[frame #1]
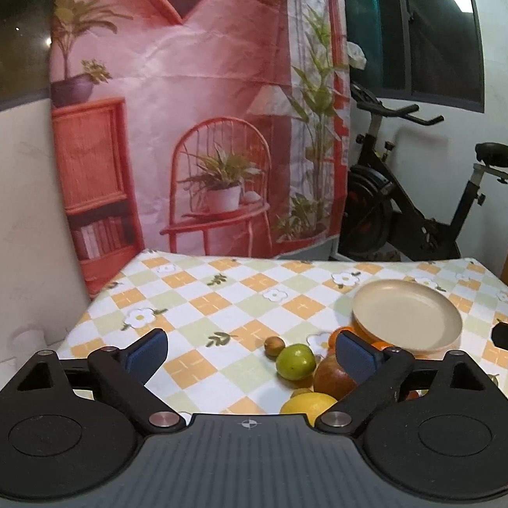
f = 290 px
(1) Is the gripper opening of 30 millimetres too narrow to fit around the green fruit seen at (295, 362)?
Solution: Yes.
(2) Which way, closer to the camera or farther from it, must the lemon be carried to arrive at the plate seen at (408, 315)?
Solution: Farther.
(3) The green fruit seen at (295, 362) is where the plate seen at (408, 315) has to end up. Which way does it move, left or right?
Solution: Left.
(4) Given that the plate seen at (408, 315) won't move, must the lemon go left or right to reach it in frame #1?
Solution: Right.
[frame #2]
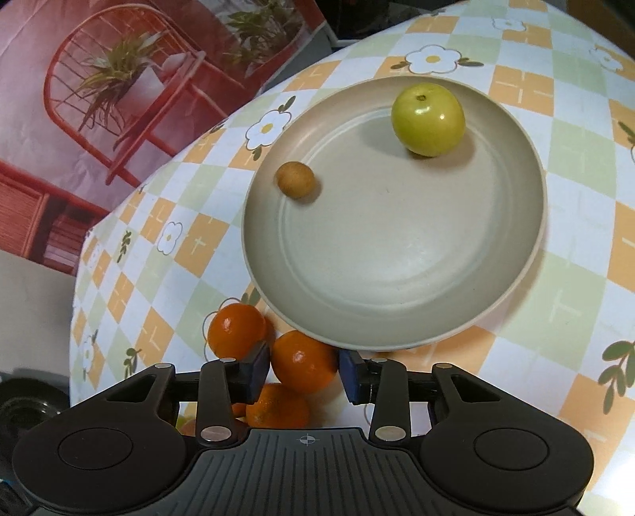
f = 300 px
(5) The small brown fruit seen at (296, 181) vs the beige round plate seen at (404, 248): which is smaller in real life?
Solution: The small brown fruit.
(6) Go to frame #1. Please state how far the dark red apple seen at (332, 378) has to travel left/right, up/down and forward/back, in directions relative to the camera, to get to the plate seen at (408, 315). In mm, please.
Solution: Right 184 millimetres, up 35 millimetres, forward 156 millimetres.
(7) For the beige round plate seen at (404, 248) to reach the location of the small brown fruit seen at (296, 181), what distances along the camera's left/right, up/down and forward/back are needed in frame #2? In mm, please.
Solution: Left 64 millimetres, up 48 millimetres, forward 29 millimetres.
